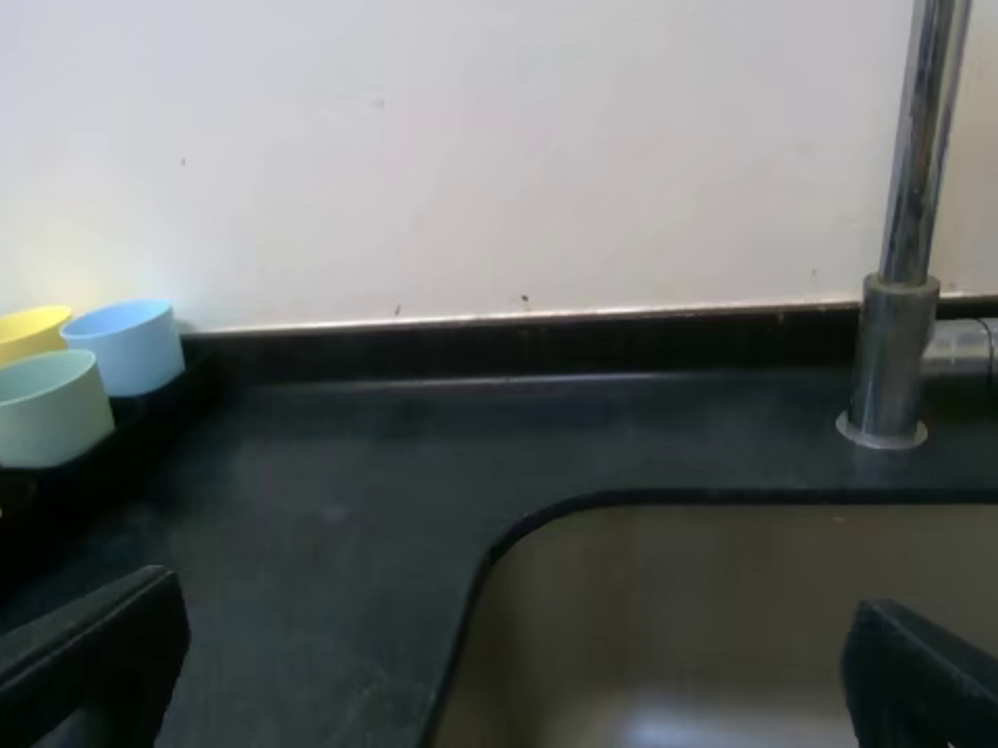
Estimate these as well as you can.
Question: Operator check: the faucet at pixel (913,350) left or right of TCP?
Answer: Right for the faucet at pixel (913,350).

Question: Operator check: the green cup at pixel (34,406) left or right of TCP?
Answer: Left for the green cup at pixel (34,406).

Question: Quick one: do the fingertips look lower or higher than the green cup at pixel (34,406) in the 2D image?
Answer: The fingertips are lower in the 2D image.

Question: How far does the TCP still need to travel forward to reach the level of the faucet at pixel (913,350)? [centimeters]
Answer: 25.4 cm in the pointing direction.

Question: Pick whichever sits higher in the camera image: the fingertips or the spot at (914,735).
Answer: In the camera image, the fingertips appear higher than the spot at (914,735).

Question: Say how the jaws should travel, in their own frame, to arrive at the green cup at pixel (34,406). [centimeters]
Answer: It's 28.1 cm to the left, 12.0 cm down and 26.0 cm forward.

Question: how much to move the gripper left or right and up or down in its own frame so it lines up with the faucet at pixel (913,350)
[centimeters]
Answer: The sideways and vertical offset from the gripper's axis to the faucet at pixel (913,350) is 20.4 cm to the right and 7.8 cm down.

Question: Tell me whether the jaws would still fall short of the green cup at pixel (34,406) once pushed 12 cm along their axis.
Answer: Yes.

